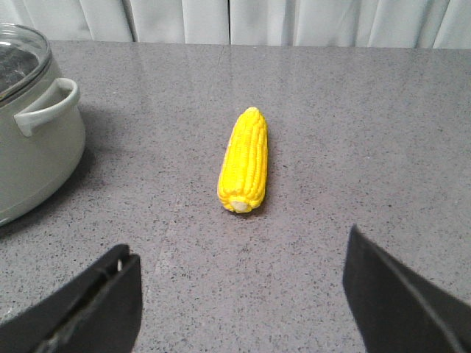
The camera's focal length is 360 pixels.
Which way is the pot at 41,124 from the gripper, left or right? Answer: Left
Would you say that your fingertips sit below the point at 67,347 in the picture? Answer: No
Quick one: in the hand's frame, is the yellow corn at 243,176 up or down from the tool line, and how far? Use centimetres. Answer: Down 6.9cm
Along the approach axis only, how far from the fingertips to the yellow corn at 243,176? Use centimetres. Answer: 25.0cm
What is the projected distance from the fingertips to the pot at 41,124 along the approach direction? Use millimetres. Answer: 232mm
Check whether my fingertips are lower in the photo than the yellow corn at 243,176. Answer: Yes
